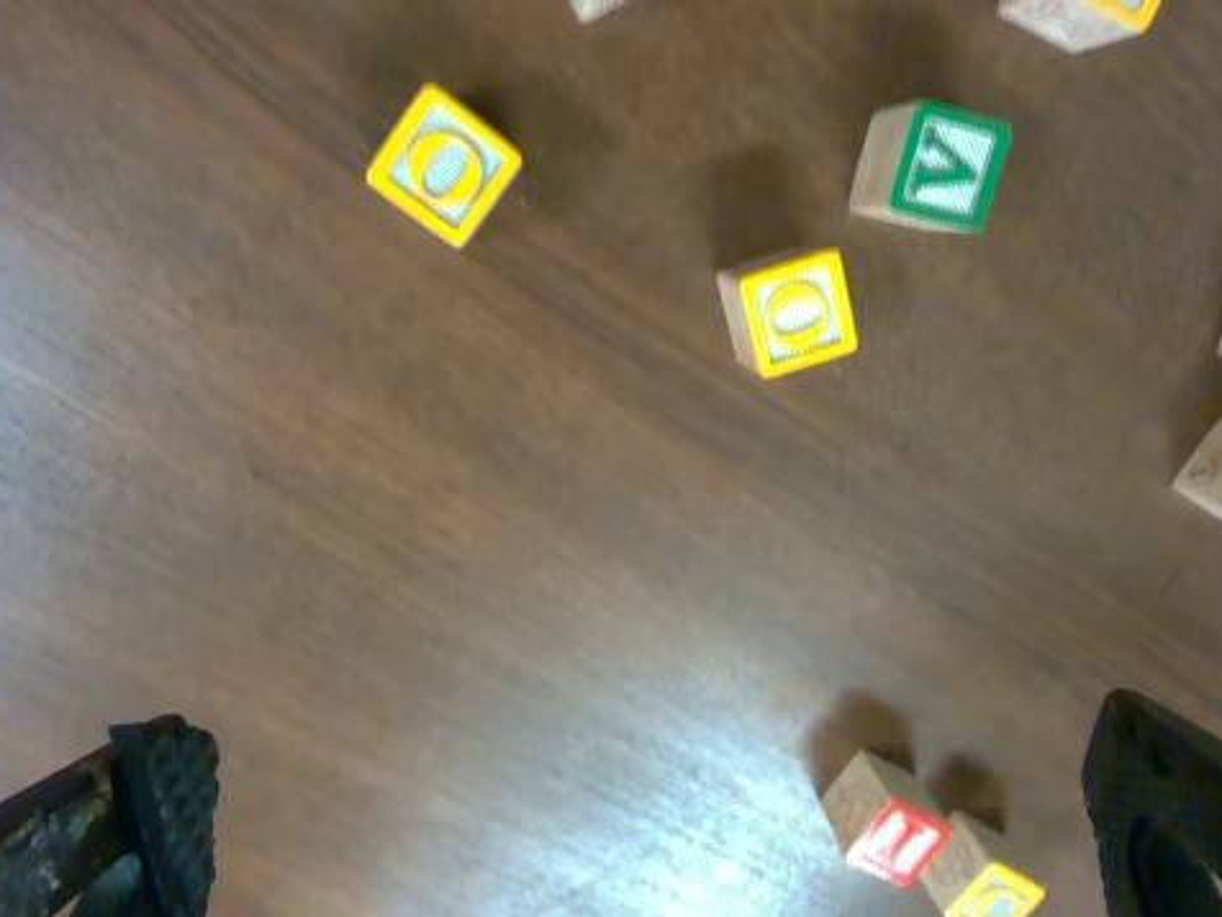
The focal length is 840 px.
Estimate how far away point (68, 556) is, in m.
0.267
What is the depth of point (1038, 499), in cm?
30.3
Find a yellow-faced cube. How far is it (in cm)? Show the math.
Pixel: (445, 168)
Opposite edges: (394, 128), (493, 202)
Span in pixels = sqrt((493 - 394)^2 + (202 - 128)^2) = 124 px
Physical span ≈ 3.1 cm
Distance from the camera = focal length * physical span / span in pixels = 840 * 3.1 / 124 = 21.0 cm
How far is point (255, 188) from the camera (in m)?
0.243
